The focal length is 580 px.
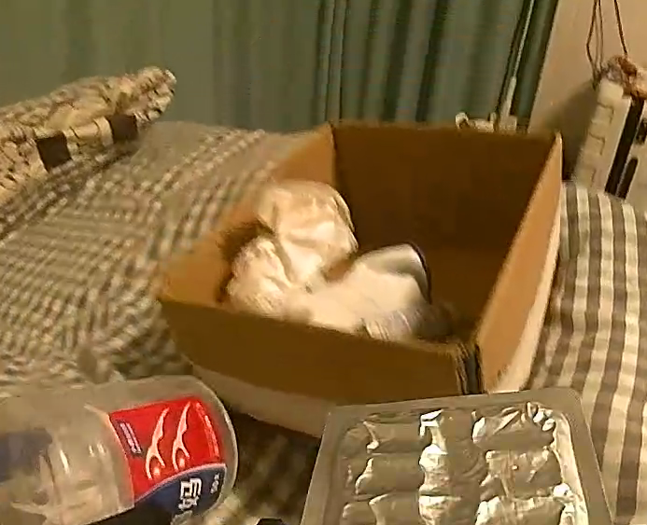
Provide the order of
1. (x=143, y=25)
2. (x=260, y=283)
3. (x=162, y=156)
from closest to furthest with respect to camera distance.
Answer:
(x=260, y=283), (x=162, y=156), (x=143, y=25)

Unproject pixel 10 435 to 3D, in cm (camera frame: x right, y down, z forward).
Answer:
(-10.2, 4.8, 15.9)

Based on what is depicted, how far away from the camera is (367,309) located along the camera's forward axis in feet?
1.104

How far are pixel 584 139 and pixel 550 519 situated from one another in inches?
69.67

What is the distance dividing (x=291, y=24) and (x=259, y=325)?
6.777 feet

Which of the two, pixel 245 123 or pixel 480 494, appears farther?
pixel 245 123

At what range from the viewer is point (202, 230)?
1.689 feet

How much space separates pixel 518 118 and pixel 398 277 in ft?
6.567

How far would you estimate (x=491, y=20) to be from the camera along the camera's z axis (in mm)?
2055

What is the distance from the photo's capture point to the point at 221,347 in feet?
1.002

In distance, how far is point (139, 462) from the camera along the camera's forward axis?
0.169 metres

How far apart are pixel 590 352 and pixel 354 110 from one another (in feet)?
7.324

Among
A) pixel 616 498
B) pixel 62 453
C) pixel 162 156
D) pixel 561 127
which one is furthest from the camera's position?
pixel 561 127

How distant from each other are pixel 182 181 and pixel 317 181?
26.5cm

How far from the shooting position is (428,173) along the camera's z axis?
431mm

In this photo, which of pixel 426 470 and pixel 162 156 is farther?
pixel 162 156

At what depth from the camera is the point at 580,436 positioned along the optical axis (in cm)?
11.2

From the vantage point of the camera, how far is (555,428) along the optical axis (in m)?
0.115

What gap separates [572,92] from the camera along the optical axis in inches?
77.79

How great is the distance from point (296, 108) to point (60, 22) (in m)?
1.294

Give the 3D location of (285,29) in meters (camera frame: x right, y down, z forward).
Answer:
(-0.181, -0.890, 2.077)

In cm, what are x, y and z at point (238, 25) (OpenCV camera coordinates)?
(-31.1, -78.9, 179.4)

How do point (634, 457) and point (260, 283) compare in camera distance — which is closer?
point (634, 457)
